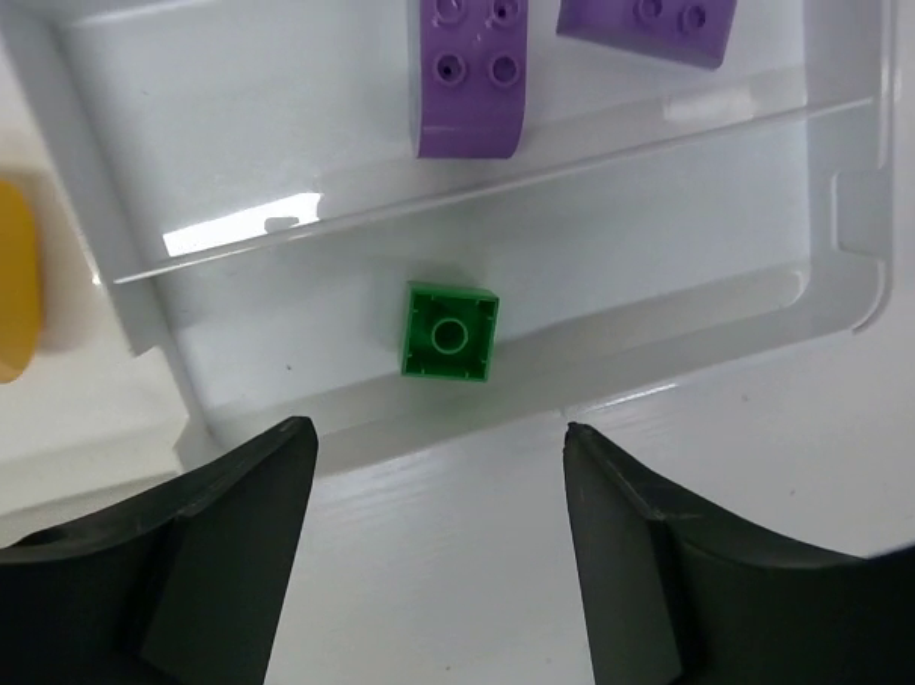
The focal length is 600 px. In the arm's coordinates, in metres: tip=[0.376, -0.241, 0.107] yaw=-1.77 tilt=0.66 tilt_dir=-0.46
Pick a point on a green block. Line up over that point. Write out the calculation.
Green block: at (452, 320)
Spot straight below the gripper: (406, 370)
Error right in the image ≈ 0.017 m
Error up in the image ≈ 0.018 m
Image right, in the arm's axes = (cos(yaw), sin(yaw)) = (cos(-1.77), sin(-1.77)) = (-0.198, -0.980)
Image up, in the arm's axes = (-sin(yaw), cos(yaw)) = (0.980, -0.198)
Move = error right × image right + error up × image up = 0.017 × (-0.198, -0.980) + 0.018 × (0.980, -0.198) = (0.014, -0.020) m
Goal = tip + move = (0.376, -0.241) + (0.014, -0.020) = (0.390, -0.261) m
Distance to move = √(0.014² + (-0.020)²) = 0.024 m
Lined up to begin with (within 0.02 m)? 0.024 ≥ 0.02, so no
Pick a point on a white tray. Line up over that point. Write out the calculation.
White tray: at (687, 219)
Spot straight below the gripper: (406, 370)
Error right in the image ≈ 0.116 m
Error up in the image ≈ 0.053 m
Image right, in the arm's axes = (cos(yaw), sin(yaw)) = (cos(-1.77), sin(-1.77)) = (-0.198, -0.980)
Image up, in the arm's axes = (-sin(yaw), cos(yaw)) = (0.980, -0.198)
Move = error right × image right + error up × image up = 0.116 × (-0.198, -0.980) + 0.053 × (0.980, -0.198) = (0.029, -0.124) m
Goal = tip + move = (0.376, -0.241) + (0.029, -0.124) = (0.405, -0.365) m
Distance to move = √(0.029² + (-0.124)²) = 0.127 m
Lined up to begin with (within 0.02 m)? 0.127 ≥ 0.02, so no
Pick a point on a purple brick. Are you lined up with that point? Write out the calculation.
Purple brick: at (684, 30)
Spot straight below the gripper: (406, 370)
Error right in the image ≈ 0.093 m
Error up in the image ≈ 0.114 m
Image right, in the arm's axes = (cos(yaw), sin(yaw)) = (cos(-1.77), sin(-1.77)) = (-0.198, -0.980)
Image up, in the arm's axes = (-sin(yaw), cos(yaw)) = (0.980, -0.198)
Move = error right × image right + error up × image up = 0.093 × (-0.198, -0.980) + 0.114 × (0.980, -0.198) = (0.093, -0.114) m
Goal = tip + move = (0.376, -0.241) + (0.093, -0.114) = (0.469, -0.355) m
Distance to move = √(0.093² + (-0.114)²) = 0.147 m
Lined up (within 0.02 m)? 0.147 ≥ 0.02, so no
